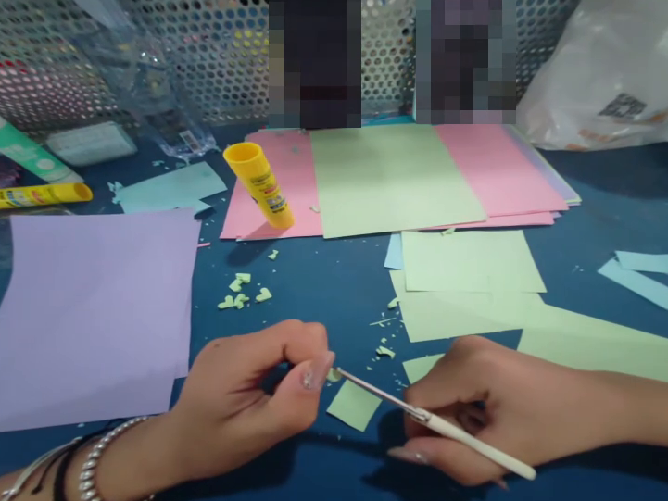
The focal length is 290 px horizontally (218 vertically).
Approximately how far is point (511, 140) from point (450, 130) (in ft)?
0.23

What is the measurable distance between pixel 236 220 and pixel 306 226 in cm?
7.1

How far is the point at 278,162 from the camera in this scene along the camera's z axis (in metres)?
0.34

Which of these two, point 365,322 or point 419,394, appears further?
point 365,322

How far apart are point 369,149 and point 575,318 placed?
0.29 meters

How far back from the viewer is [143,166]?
36.0cm

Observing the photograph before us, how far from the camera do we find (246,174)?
0.20m

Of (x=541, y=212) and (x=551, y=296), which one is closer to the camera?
(x=551, y=296)

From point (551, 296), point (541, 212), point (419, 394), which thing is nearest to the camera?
point (419, 394)

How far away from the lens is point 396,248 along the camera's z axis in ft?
0.83

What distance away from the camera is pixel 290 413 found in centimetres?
10.0

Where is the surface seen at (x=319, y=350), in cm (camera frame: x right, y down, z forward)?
(-0.6, 5.5, 11.7)

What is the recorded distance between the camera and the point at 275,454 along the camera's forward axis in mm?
161

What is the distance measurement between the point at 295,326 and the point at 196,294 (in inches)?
5.99

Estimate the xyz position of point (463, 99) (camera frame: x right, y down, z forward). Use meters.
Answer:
(0.138, -0.212, 0.318)

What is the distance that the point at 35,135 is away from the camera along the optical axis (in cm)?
34.9

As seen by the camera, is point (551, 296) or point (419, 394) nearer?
point (419, 394)

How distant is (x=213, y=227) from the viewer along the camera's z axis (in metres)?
0.29

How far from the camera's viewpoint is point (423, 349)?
0.634 feet

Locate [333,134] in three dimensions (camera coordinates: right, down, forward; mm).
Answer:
(0, -183, 362)

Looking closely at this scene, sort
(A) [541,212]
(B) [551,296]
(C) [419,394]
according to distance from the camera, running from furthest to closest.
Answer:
(A) [541,212]
(B) [551,296]
(C) [419,394]

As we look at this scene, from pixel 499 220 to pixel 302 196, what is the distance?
187 mm

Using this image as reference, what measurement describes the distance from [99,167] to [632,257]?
0.55 meters
